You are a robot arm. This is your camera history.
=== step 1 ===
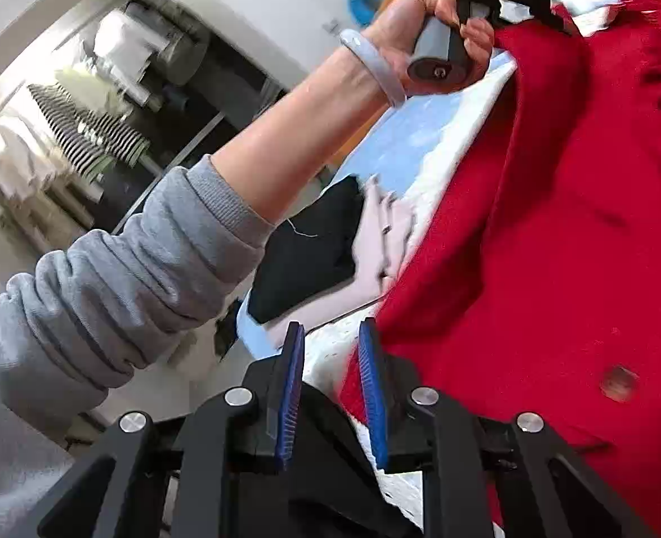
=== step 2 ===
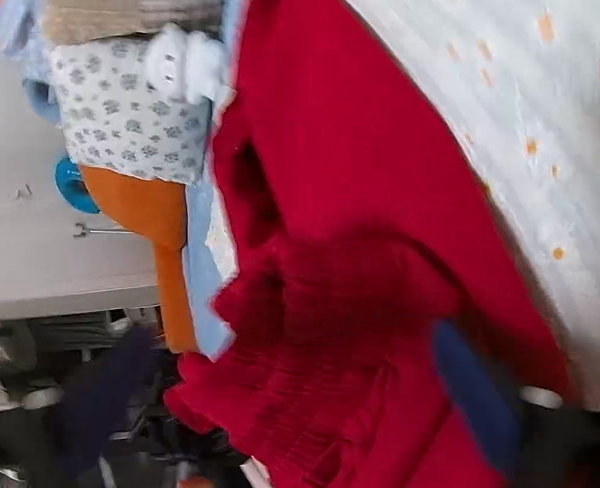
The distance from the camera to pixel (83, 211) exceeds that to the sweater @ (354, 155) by 4.3 feet.
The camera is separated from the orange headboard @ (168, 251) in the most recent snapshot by 4.7 feet.
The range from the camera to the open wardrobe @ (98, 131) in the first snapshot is 5.9 feet.
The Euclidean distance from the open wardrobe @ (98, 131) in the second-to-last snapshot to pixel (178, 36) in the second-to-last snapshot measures 2.8 feet.
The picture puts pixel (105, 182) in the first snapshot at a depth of 7.7 feet.
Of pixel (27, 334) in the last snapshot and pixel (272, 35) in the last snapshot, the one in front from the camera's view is pixel (272, 35) in the last snapshot.
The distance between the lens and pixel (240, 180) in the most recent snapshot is 1.1 feet.
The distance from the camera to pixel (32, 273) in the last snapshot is 4.8 feet.
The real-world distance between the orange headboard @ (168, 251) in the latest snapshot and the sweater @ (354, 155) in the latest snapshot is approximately 4.5 feet.
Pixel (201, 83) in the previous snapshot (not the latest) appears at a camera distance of 8.8 feet.
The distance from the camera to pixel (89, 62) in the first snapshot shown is 5.5 feet.
